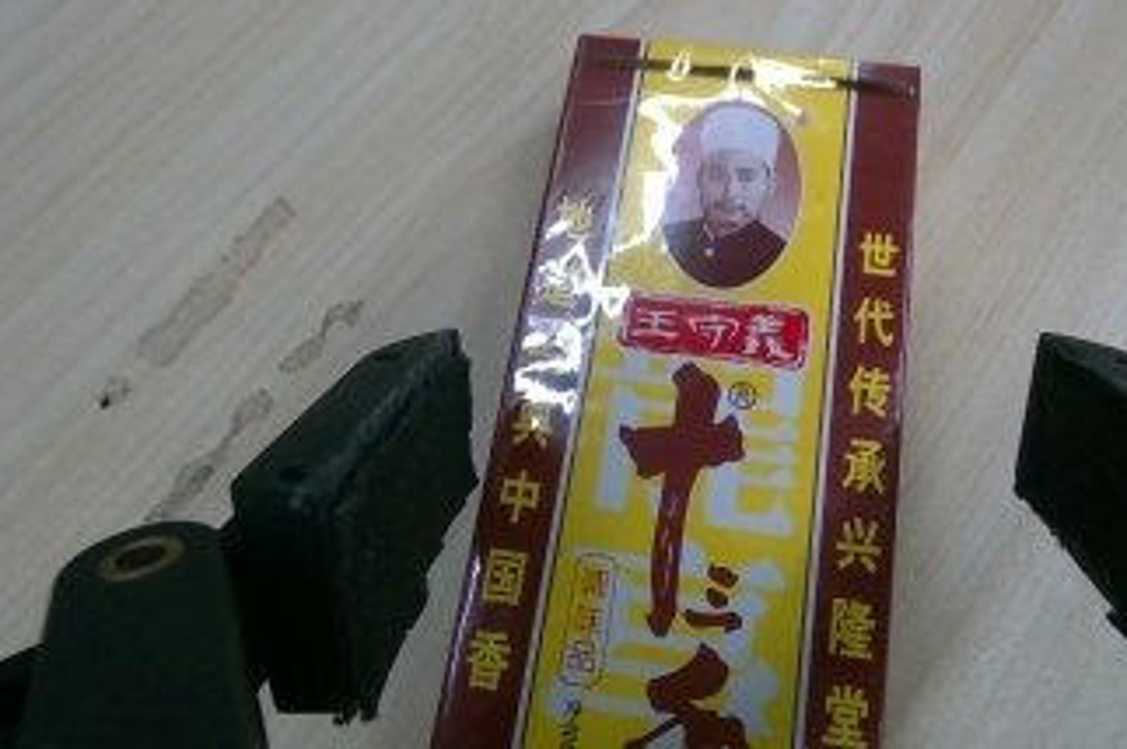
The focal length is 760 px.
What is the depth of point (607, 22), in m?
0.161
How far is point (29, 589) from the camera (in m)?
0.133
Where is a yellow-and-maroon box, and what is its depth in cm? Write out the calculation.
Location: (677, 617)
Endpoints: (506, 391), (897, 419)
Size in pixels = √((897 - 506)² + (419 - 391)²) = 392 px
True size ≈ 5.7 cm
Depth = focal length × true size / size in pixels = 760 × 5.7 / 392 = 11.1 cm
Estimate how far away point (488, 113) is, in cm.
15.6
